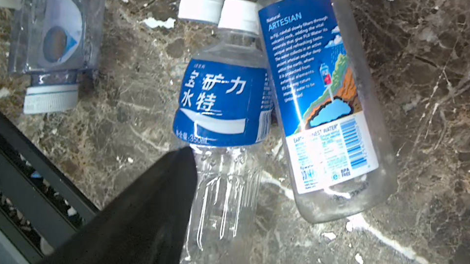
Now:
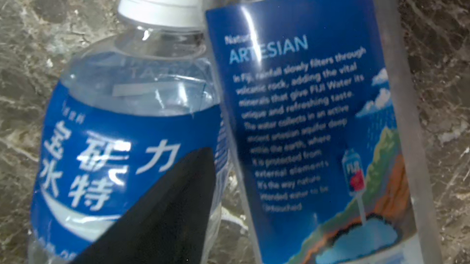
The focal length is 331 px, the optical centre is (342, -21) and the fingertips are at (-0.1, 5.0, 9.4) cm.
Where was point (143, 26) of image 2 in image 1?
[230, 30]
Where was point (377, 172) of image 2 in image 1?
[337, 75]
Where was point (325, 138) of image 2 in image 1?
[311, 59]
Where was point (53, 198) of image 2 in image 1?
[187, 108]
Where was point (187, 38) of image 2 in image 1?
[250, 38]
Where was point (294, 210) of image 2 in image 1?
[298, 97]
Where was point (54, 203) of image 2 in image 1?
[188, 110]
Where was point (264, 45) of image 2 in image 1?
[283, 19]
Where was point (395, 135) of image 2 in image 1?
[345, 57]
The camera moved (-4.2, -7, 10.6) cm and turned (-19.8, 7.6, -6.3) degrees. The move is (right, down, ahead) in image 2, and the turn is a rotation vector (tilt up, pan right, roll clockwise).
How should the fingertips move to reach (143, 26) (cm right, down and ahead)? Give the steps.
Same point in image 1: (230, 30)
Lens distortion: small
Corrected for the turn = (230, 30) rotated by (19.8, -7.6, 6.3) degrees = (177, -102)
Shift in y = -102 − 26 = -128 px
Pixels from centre = -102 − (-21) = -81 px
Depth = (focal length × move down − pixels from centre × move ahead) / shift = (331 × (-7) − (-81) × 10.6) / (-128) = (-2317 − (-858.6)) / (-128) = -1458.4 / (-128) = 11.4 cm
Right of the camera = (x − centre x) × depth / focal length = (143 − 342) × 11.4 / 331 = -6.9 cm
Down from the camera = (y − centre y) × depth / focal length = (26 − (-21)) × 11.4 / 331 = 1.6 cm
From the fingertips = (right, down, depth) − fingertips = (-6.9, 1.6, 11.4) − (-0.1, 5.0, 9.4) = (-6.8, -3.4, 2.0) cm
Would closing now pinch that exact spot? no
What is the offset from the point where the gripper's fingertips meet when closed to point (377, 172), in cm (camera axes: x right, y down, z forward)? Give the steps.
Same point in image 1: (337, 75)
Lens distortion: small
Corrected for the turn = (337, 75) rotated by (19.8, -7.6, 6.3) degrees = (289, -45)
Shift in y = -45 − 172 = -217 px
Pixels from centre = -45 − (-21) = -24 px
Depth = (focal length × move down − pixels from centre × move ahead) / shift = (331 × (-7) − (-24) × 10.6) / (-217) = (-2317 − (-254.4)) / (-217) = -2062.6 / (-217) = 9.5 cm
Right of the camera ≈ 1.0 cm
Down from the camera ≈ 5.2 cm
From the fingertips = (right, down, depth) − fingertips = (1.0, 5.2, 9.5) − (-0.1, 5.0, 9.4) = (1.1, 0.2, 0.1) cm
Would closing now pinch that exact spot? yes
